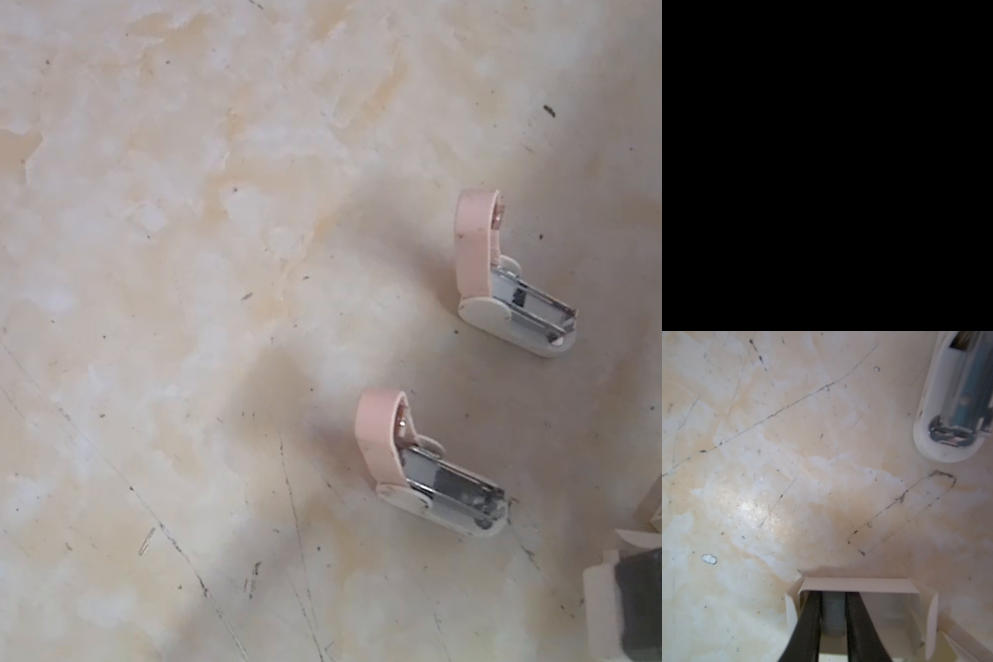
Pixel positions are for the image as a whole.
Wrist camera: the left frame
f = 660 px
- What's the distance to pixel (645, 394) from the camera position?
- 39.6 cm
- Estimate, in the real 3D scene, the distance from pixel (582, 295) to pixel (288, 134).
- 18.4 cm
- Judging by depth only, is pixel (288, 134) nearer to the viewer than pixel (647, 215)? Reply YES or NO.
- YES
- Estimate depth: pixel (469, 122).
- 42.7 cm
